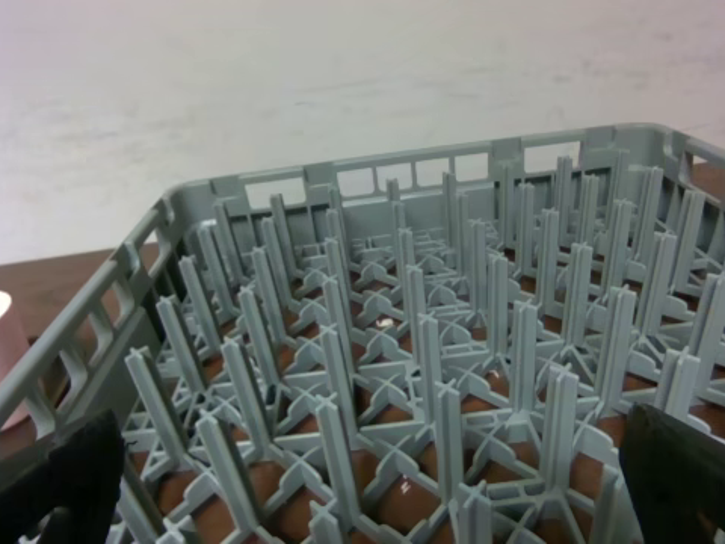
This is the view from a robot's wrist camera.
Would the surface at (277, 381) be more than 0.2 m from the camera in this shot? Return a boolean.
True
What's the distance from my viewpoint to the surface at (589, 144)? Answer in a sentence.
The camera is separated from the surface at (589, 144) by 0.486 m.
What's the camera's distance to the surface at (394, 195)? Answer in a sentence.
The surface at (394, 195) sits 0.494 m from the camera.
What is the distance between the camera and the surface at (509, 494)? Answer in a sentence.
Seen from the camera, the surface at (509, 494) lies at a depth of 0.251 m.
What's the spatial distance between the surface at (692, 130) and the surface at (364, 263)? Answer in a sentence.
The real-world distance between the surface at (692, 130) and the surface at (364, 263) is approximately 0.460 m.
